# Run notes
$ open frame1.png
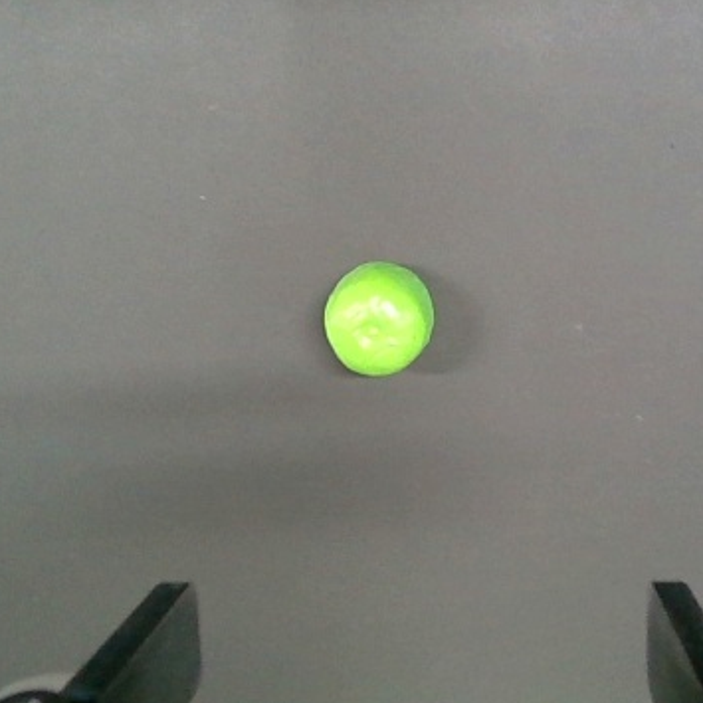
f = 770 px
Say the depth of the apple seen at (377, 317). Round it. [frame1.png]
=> 51 centimeters, roughly.
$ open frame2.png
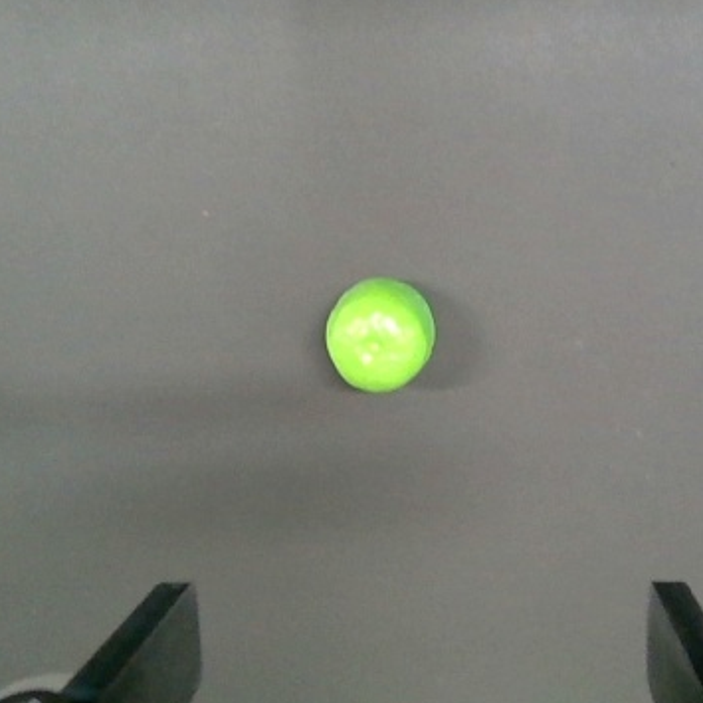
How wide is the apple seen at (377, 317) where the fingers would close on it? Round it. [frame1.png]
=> About 8 centimeters.
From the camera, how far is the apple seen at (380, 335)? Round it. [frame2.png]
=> It's roughly 51 centimeters from the lens.
